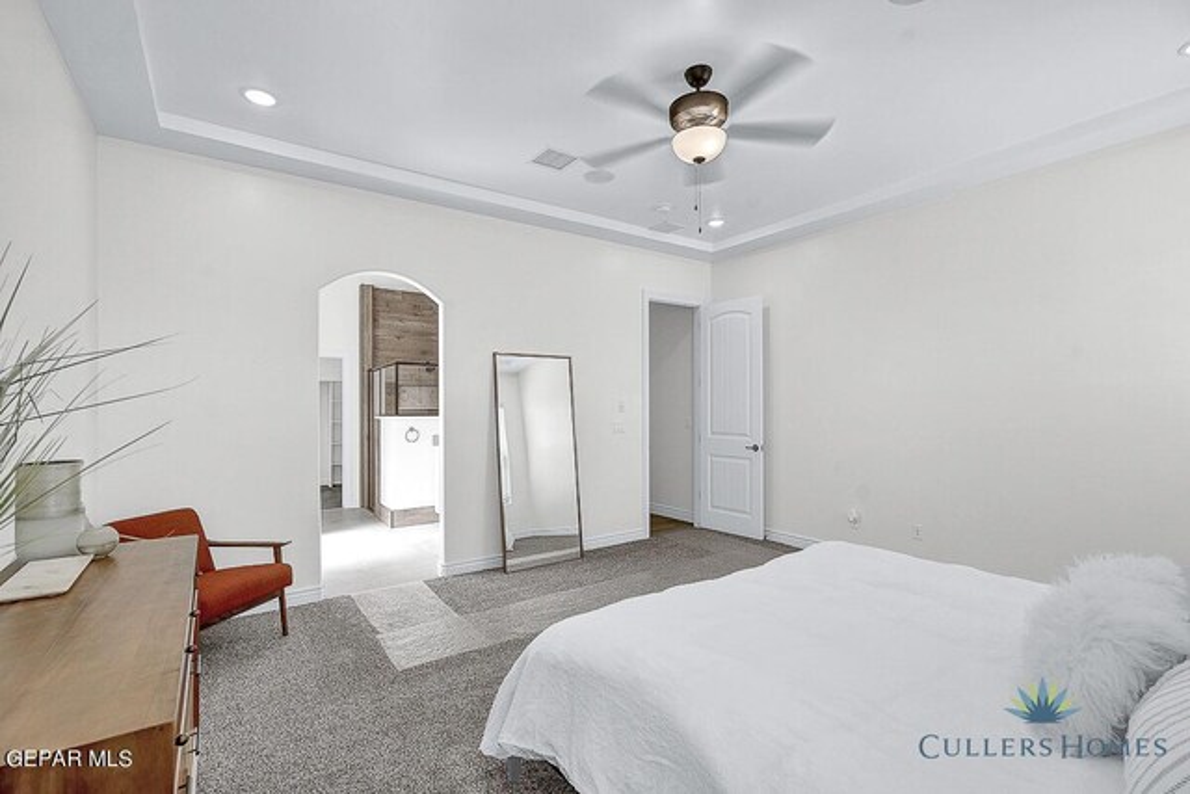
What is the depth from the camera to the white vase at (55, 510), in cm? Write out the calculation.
Edges: (51, 460), (51, 558)
Actual span across the line of sight ≈ 28.2 cm
Span in pixels = 558 − 460 = 98 px
Focal length ≈ 580 px
Distance from the camera = focal length × actual span / span in pixels = 580 × 28.2 / 98 = 166.9 cm
